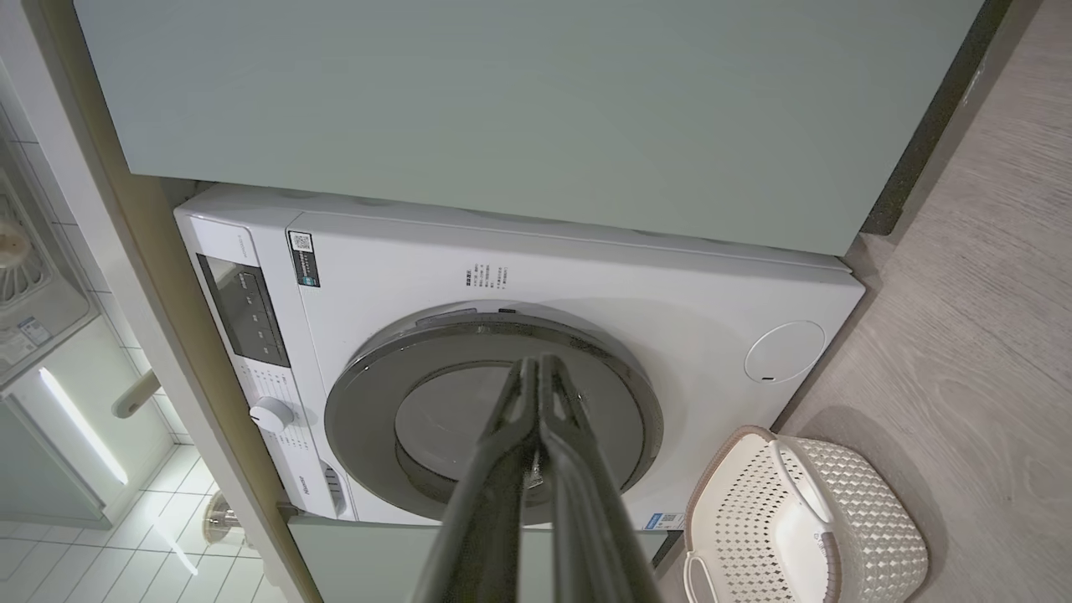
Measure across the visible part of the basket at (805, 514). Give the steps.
True span ≈ 29.7 cm
Opposite edges: (687, 514), (906, 514)
Span in pixels = 906 - 687 = 219 px
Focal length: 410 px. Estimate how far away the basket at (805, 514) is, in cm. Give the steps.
Distance from the camera = focal length * true span / span in pixels = 410 * 29.7 / 219 = 55.6 cm
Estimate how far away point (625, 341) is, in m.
0.53
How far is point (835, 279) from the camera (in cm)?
50.6
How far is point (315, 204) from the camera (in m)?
0.46
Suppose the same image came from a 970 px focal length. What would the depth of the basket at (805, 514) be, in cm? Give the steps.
Distance from the camera = focal length * true span / span in pixels = 970 * 29.7 / 219 = 131.5 cm
